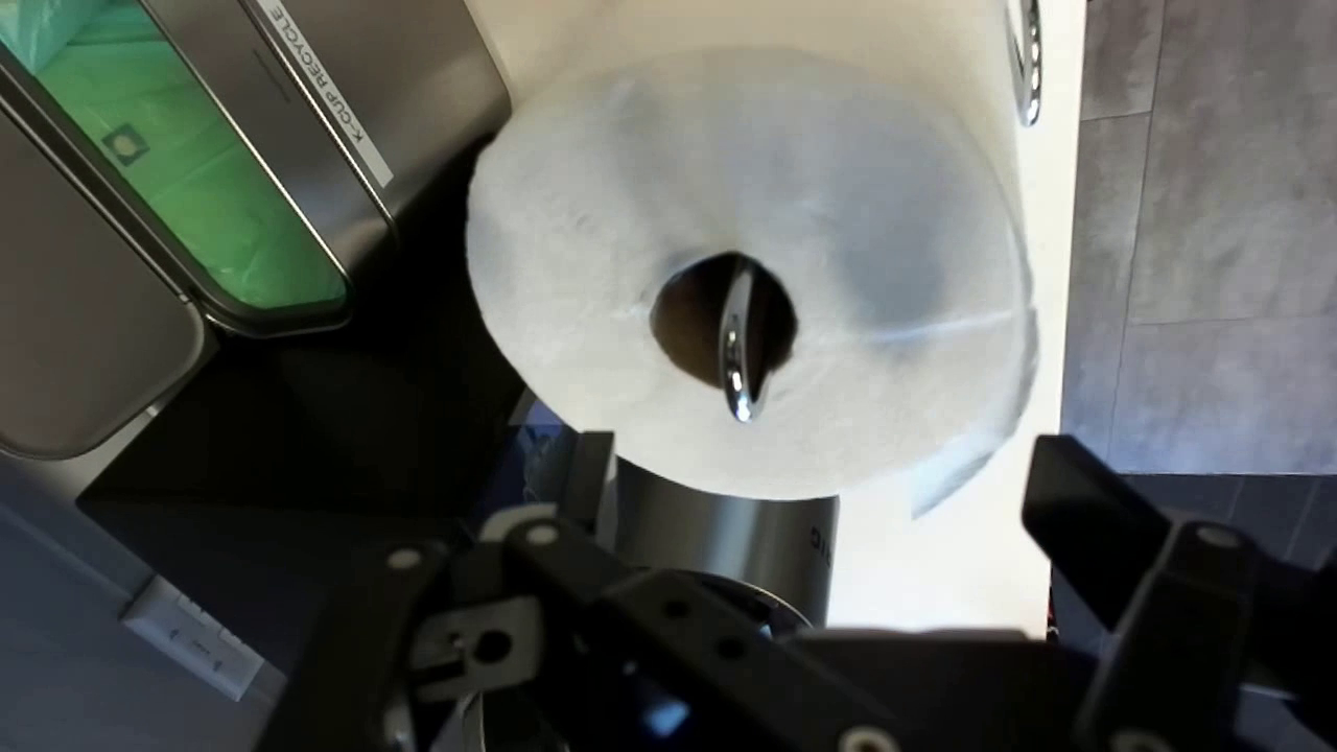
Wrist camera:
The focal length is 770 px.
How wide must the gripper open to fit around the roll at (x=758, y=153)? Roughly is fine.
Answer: 0.14 metres
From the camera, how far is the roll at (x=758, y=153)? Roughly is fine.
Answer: 0.16 metres
